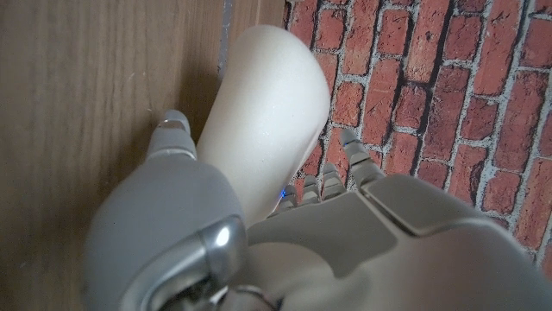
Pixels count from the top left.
Operator: Give an estimate of the distance between the spot at x=99, y=65 and the spot at x=53, y=16. Measure in centimeters.
Robot: 2.1 centimeters
Operator: distance from camera to the spot at x=147, y=56?
Options: 25.6 centimeters | 18.1 centimeters | 12.7 centimeters
Robot: 12.7 centimeters
Operator: How far is the spot at x=236, y=32 beyond the spot at x=99, y=65 as seen from the camera?
Options: 23.0 centimeters | 14.5 centimeters | 9.1 centimeters
Robot: 14.5 centimeters
Operator: Which sits further from the lens, the spot at x=180, y=104 or the spot at x=226, y=36?
Options: the spot at x=226, y=36 | the spot at x=180, y=104
Robot: the spot at x=226, y=36
